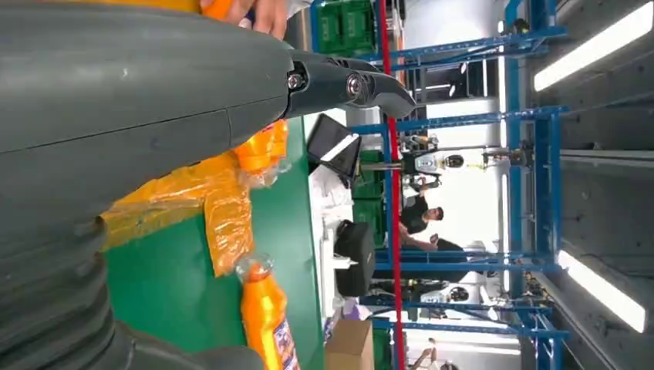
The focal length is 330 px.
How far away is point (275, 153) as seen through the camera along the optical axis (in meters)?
0.577
